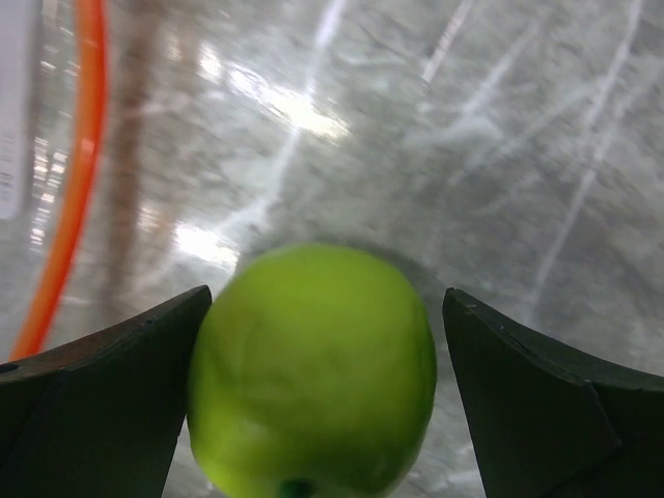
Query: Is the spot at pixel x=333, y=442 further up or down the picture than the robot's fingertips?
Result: down
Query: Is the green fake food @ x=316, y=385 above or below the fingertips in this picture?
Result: below
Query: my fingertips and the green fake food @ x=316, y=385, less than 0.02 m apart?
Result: no
